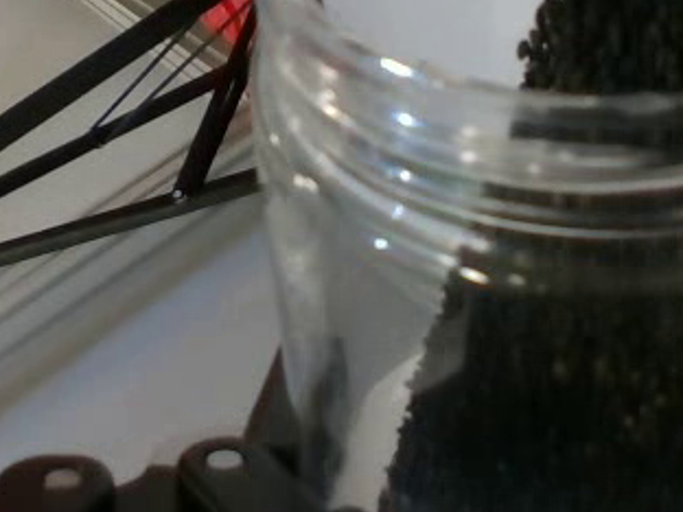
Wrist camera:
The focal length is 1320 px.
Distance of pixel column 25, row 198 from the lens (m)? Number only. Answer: 1.24
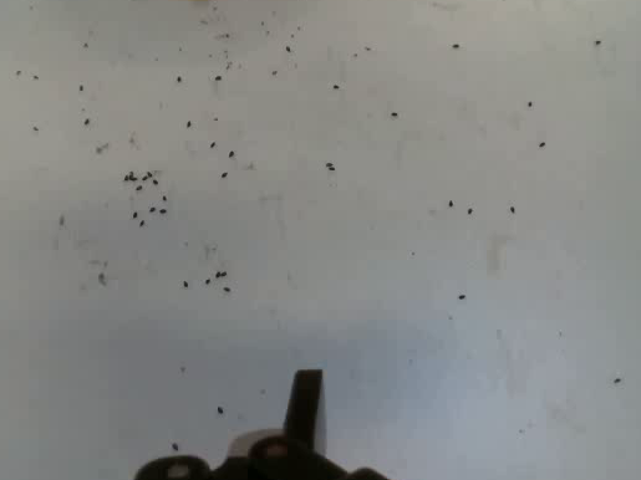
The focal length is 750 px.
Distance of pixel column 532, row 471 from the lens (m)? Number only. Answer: 0.30
